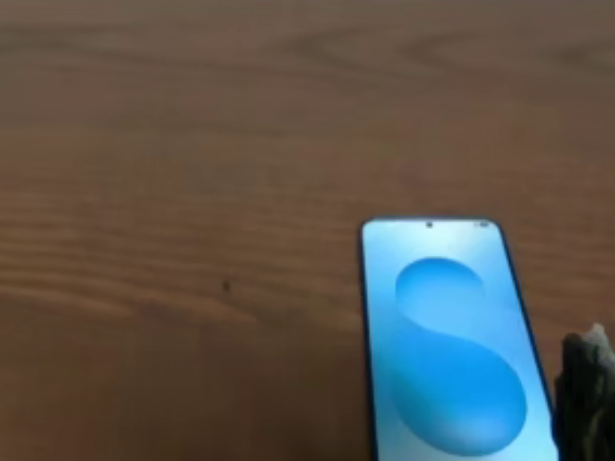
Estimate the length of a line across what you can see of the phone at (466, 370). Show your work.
Real span ≈ 7.3 cm
Edges: (370, 377), (539, 366)
Span in the image = sqrt((539 - 370)^2 + (377 - 366)^2) = 169 px
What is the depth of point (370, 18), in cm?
56.2
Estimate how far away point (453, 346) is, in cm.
31.3
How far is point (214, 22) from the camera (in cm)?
56.3
